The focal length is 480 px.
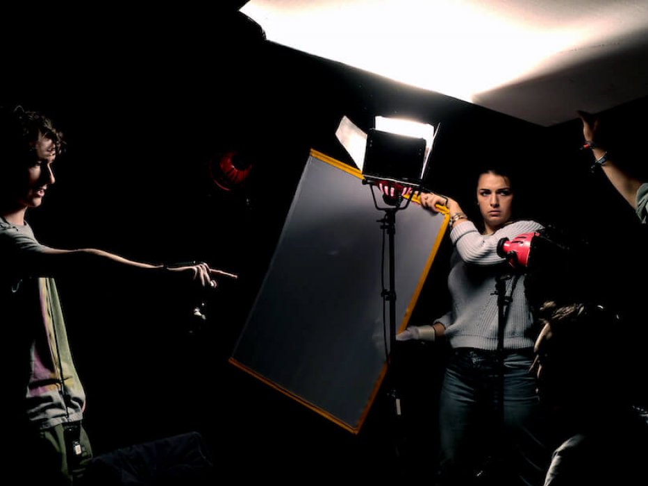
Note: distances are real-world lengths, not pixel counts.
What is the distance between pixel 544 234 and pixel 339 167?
3.98 ft

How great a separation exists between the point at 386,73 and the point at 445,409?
164cm

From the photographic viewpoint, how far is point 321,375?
269 cm

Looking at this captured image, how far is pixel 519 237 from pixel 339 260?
1012 millimetres

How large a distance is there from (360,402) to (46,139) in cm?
196

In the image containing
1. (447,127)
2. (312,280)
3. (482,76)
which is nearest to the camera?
(482,76)

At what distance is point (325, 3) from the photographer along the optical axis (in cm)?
158

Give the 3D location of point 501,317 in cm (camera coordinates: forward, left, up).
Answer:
(218, -83, -35)

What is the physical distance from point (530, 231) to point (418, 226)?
1.98 ft

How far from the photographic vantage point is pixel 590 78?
187 cm

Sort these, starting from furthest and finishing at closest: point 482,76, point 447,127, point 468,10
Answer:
point 447,127
point 482,76
point 468,10

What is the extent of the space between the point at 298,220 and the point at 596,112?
1598 millimetres

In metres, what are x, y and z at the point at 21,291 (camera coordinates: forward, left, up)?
(1.63, 0.98, -0.16)

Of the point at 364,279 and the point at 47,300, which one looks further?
the point at 364,279

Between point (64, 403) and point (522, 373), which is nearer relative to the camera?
point (64, 403)

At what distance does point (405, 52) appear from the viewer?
6.14ft

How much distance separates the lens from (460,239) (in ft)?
8.12

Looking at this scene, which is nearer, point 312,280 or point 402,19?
point 402,19

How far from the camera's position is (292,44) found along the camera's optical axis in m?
1.95

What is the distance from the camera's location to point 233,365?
2689mm

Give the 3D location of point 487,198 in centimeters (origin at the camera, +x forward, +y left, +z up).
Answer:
(265, -93, 25)

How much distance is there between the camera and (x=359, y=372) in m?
2.69

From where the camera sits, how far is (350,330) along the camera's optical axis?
2.72 metres
